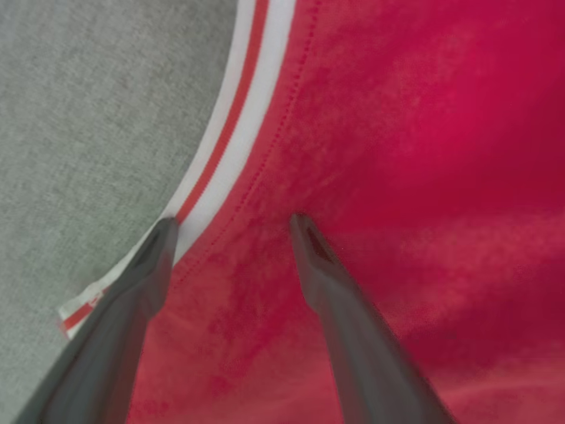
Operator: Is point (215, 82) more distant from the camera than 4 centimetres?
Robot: Yes.
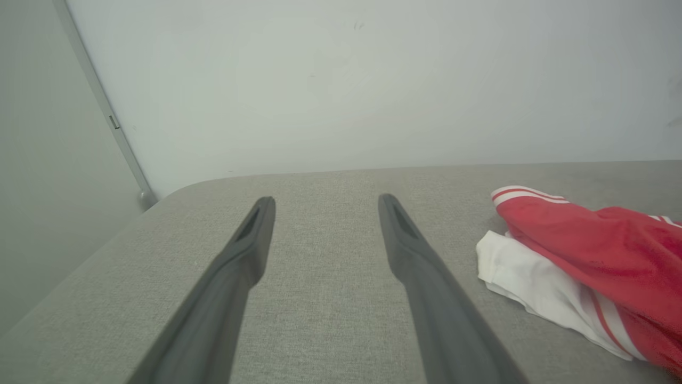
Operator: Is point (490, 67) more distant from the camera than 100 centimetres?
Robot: No.
